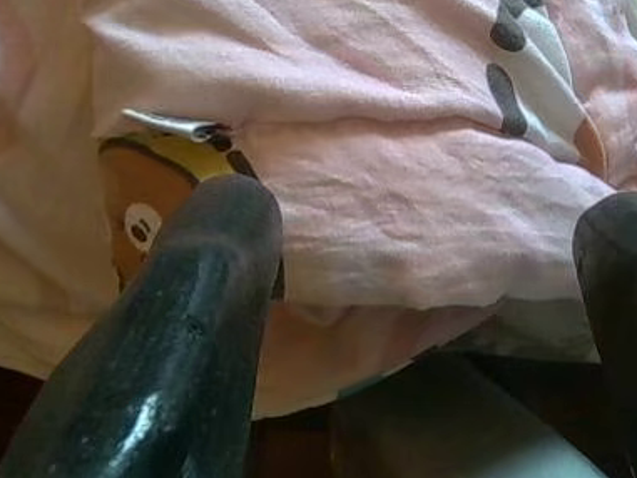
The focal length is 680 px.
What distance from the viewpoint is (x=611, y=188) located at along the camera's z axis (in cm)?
21.2

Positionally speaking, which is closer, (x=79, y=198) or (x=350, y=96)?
(x=350, y=96)

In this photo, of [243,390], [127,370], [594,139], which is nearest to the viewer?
[127,370]

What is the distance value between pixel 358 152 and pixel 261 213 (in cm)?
8.1

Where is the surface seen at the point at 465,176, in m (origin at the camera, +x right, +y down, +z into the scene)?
(0.038, -0.016, 0.174)

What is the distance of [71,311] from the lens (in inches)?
10.25

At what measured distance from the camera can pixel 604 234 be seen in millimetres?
90

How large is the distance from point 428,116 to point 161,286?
12.0 cm

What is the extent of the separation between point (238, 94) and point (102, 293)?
0.11 metres

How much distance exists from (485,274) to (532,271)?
0.054 ft

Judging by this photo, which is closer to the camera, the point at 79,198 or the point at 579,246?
the point at 579,246

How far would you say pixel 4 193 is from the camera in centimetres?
23.0

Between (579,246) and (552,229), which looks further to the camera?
(552,229)

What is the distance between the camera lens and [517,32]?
0.19 m

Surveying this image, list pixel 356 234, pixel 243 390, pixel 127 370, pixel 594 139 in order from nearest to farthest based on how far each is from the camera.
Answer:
pixel 127 370 < pixel 243 390 < pixel 356 234 < pixel 594 139

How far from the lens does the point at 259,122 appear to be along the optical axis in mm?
171

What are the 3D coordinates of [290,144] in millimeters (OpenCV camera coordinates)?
(-7, -24, 171)

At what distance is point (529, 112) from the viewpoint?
191 millimetres

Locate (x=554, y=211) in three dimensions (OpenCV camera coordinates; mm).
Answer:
(66, -8, 184)

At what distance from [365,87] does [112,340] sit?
12.3 cm

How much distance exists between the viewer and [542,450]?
213 mm

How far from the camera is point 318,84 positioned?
6.71 inches

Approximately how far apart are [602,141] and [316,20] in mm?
102
